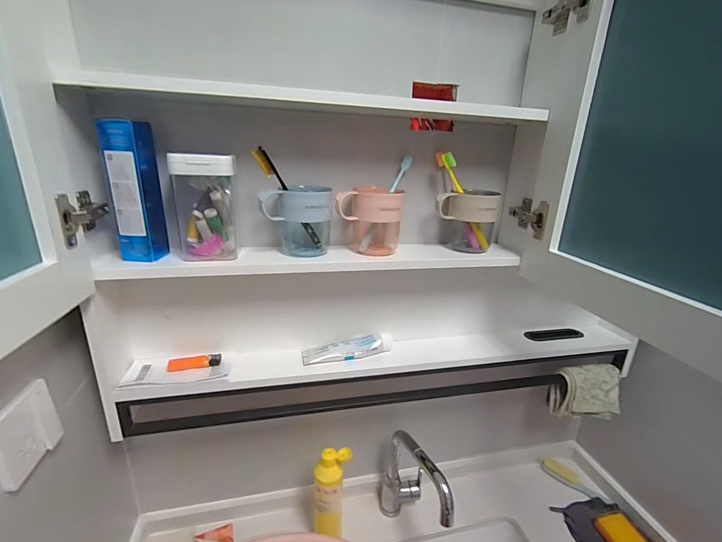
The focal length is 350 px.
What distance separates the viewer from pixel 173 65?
0.541 m

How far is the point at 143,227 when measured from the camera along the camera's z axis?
481mm

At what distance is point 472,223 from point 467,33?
0.999ft

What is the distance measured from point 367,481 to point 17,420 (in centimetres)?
65.6

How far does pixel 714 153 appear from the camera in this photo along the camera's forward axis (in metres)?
0.458

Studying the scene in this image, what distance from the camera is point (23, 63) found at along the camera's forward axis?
348 mm

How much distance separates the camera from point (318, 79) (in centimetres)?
58.7

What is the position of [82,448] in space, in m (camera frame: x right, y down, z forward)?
(-0.403, 0.256, 0.508)

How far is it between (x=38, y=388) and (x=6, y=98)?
0.318m

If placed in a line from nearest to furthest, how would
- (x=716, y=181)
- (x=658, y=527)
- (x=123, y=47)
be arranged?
1. (x=716, y=181)
2. (x=123, y=47)
3. (x=658, y=527)

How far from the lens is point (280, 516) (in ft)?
2.432

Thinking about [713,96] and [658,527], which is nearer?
[713,96]

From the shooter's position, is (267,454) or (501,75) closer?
(501,75)

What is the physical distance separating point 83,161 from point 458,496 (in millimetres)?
1005

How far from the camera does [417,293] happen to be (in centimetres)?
74.9

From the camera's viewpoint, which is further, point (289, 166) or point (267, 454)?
point (267, 454)

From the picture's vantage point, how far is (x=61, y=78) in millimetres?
397

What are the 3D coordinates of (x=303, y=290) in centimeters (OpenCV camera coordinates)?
(-10.7, 3.6, 65.5)

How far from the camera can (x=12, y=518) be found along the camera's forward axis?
37.7cm

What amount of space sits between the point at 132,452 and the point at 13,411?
0.387 m

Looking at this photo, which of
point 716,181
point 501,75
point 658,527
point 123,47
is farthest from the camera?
point 658,527

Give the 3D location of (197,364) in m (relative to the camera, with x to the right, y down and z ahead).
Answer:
(-0.271, 0.154, 0.581)

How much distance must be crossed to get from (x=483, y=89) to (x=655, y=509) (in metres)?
0.898
